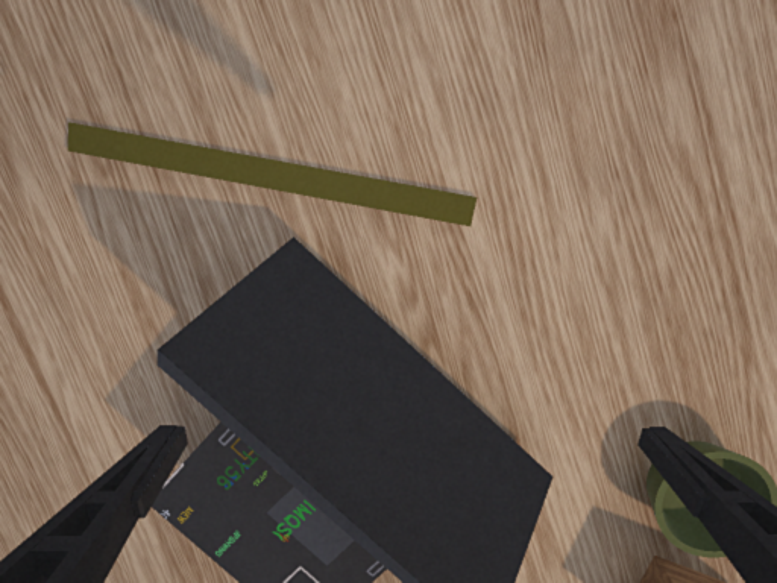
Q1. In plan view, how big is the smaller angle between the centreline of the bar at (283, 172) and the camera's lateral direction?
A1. 10 degrees

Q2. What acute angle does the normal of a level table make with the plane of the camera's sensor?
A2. 79 degrees

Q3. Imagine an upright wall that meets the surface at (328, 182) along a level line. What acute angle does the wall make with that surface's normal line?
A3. 0 degrees

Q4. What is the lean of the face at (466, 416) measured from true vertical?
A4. 44 degrees

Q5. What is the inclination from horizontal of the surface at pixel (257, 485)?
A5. 0 degrees

